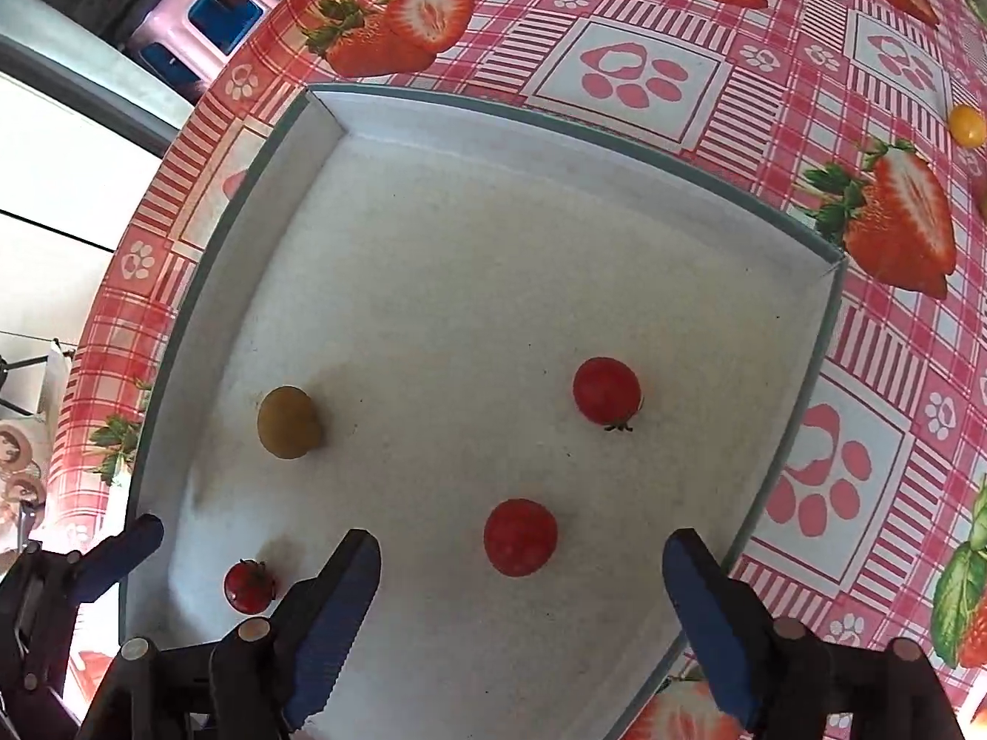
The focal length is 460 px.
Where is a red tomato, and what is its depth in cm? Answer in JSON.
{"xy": [521, 536], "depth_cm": 12.8}
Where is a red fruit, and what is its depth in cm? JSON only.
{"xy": [249, 586], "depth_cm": 14.7}
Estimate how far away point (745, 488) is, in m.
0.114
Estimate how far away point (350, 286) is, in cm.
16.0
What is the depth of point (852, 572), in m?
0.126
